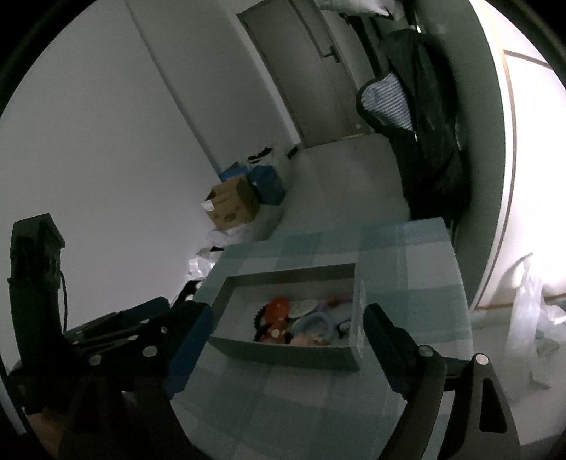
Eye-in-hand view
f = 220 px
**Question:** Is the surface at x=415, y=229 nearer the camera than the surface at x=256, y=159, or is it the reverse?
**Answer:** It's the surface at x=415, y=229.

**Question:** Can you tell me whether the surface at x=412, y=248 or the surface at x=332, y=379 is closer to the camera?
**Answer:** Should be the surface at x=332, y=379.

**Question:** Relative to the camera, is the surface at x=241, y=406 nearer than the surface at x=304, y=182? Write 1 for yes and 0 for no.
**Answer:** 1

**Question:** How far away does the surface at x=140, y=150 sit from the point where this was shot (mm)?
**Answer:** Its depth is about 875 millimeters.

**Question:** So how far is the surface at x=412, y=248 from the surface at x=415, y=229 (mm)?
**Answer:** Close to 43 millimeters.

